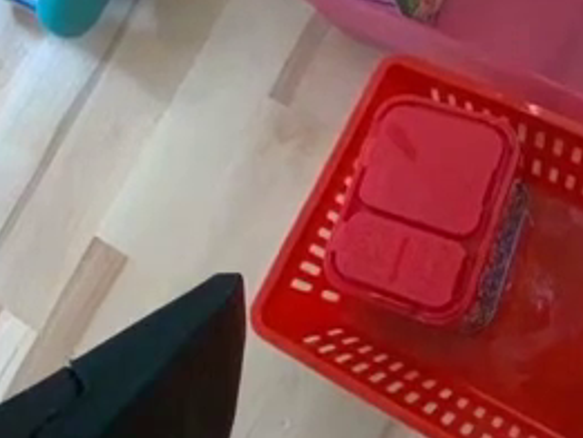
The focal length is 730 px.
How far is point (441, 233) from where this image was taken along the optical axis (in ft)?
0.699

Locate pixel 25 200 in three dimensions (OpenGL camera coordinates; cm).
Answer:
(-13.1, 1.0, -37.1)

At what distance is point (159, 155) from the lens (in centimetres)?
35.0

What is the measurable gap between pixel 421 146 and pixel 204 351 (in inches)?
5.70

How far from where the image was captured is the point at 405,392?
251 mm

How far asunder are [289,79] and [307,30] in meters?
0.025

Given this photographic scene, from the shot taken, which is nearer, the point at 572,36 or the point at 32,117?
the point at 572,36

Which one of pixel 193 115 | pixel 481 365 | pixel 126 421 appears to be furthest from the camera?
pixel 193 115

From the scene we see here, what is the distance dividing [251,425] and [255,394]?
0.013 meters

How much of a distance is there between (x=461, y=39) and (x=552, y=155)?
8.4 centimetres

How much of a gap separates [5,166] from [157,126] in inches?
3.38

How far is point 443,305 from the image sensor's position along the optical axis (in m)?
0.211

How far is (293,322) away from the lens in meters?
0.261

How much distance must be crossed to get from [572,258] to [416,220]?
9.5 centimetres

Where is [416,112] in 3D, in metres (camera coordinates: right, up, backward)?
(0.039, 0.033, -0.222)

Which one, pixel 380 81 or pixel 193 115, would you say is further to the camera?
pixel 193 115

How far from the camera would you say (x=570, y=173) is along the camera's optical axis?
0.833 feet

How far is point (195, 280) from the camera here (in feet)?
1.089

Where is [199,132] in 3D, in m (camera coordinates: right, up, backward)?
(-0.042, 0.041, -0.345)

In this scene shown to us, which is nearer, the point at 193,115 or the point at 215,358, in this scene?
the point at 215,358

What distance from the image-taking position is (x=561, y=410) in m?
0.269

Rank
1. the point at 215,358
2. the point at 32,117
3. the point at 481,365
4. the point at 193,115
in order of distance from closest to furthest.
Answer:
the point at 215,358 → the point at 481,365 → the point at 193,115 → the point at 32,117

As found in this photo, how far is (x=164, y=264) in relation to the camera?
339 millimetres
